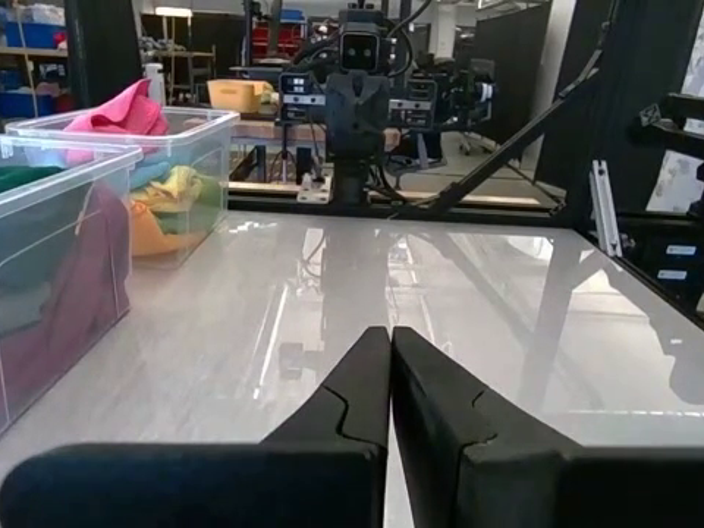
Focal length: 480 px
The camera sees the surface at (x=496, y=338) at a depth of 453 millimetres.
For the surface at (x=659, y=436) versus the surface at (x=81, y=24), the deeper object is the surface at (x=81, y=24).
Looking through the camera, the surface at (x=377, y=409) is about 67 millimetres away.
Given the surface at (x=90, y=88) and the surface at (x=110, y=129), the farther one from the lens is the surface at (x=90, y=88).
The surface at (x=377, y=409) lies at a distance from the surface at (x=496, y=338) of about 412 millimetres.
